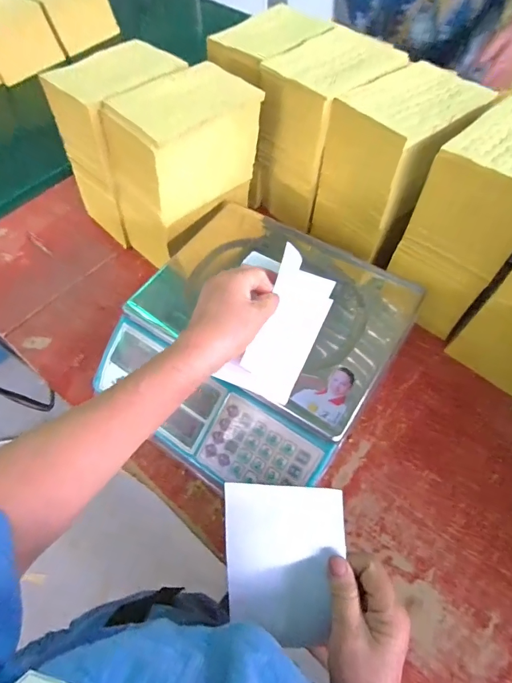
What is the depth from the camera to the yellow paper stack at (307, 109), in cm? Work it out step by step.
Edges: (357, 33), (254, 206)
Real size across the line of sight ≈ 31.0 cm
Apparent size = √((357 - 254)² + (206 - 33)²) = 201 px
Focal length ≈ 390 px
Depth = focal length × real size / apparent size = 390 × 31.0 / 201 = 60.1 cm
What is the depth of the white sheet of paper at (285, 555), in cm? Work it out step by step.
Edges: (285, 486), (285, 647)
Real size across the line of sight ≈ 14.6 cm
Apparent size = 647 - 486 = 161 px
Depth = focal length × real size / apparent size = 390 × 14.6 / 161 = 35.4 cm
